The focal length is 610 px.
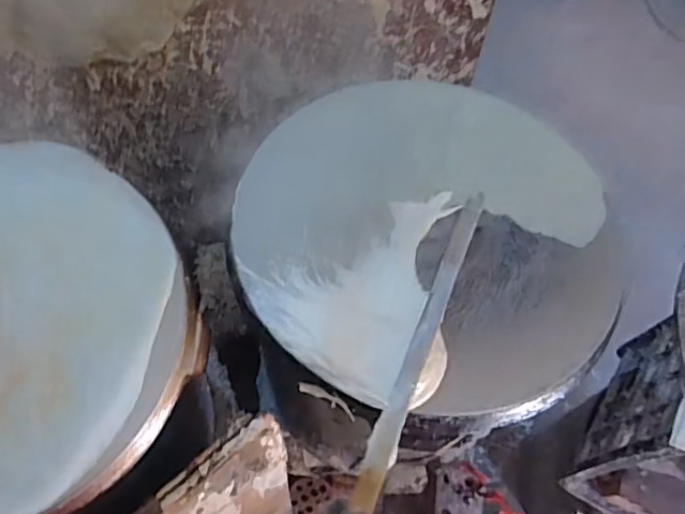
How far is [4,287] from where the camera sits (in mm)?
545

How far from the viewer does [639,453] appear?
784mm

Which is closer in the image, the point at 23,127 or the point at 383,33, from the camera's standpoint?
the point at 23,127

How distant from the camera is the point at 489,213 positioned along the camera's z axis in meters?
0.638

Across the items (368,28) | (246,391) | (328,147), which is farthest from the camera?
(246,391)

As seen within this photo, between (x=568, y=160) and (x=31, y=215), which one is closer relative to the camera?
(x=31, y=215)

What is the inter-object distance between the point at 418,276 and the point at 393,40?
492 millimetres

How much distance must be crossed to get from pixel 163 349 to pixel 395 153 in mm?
315

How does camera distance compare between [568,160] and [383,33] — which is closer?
[568,160]

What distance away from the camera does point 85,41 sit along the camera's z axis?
70.5cm

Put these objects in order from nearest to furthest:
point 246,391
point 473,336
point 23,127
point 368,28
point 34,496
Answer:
point 34,496 → point 473,336 → point 23,127 → point 368,28 → point 246,391

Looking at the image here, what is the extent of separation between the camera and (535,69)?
6.691 feet

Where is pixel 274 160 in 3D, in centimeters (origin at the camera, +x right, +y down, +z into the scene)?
(-7.1, -10.0, 62.6)

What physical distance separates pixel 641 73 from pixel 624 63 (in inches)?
2.52

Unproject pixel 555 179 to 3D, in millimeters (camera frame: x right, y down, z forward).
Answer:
(222, -81, 669)

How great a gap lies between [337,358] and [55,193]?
1.104 feet

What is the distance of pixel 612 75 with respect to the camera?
2099 millimetres

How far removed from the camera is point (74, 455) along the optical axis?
18.90 inches

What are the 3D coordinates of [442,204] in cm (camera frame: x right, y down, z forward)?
(10.0, -5.3, 63.2)

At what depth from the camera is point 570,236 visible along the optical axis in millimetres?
636

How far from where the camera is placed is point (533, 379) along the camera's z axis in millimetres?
559

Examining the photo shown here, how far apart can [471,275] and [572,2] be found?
6.367ft

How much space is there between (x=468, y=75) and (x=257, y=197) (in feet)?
1.939
